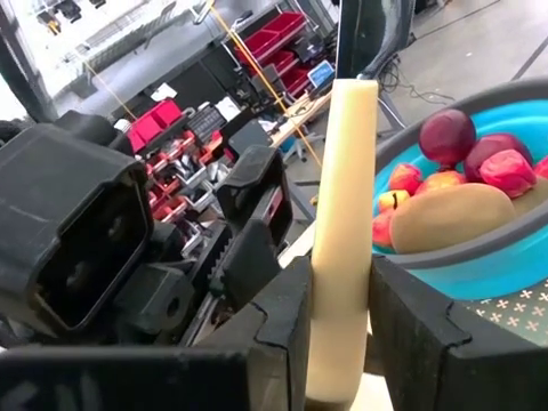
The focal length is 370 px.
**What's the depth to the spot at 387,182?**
13.5 inches

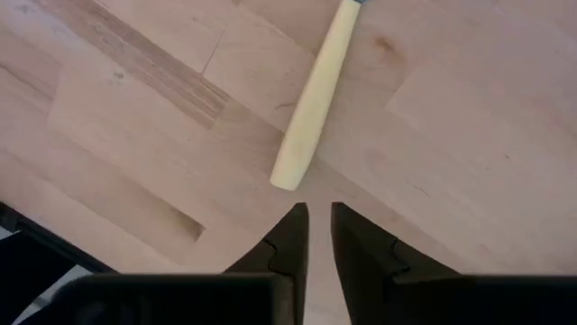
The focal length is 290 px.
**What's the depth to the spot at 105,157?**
8.1 inches

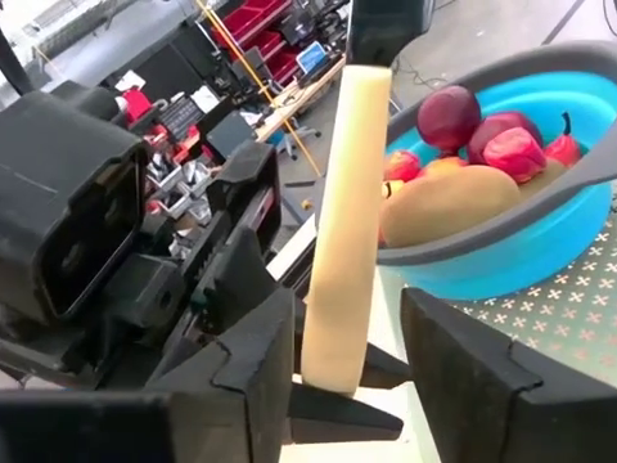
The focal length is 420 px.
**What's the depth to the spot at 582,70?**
9.9 inches

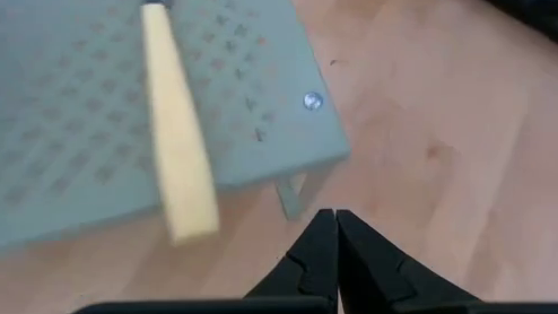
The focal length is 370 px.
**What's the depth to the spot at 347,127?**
13.2 inches

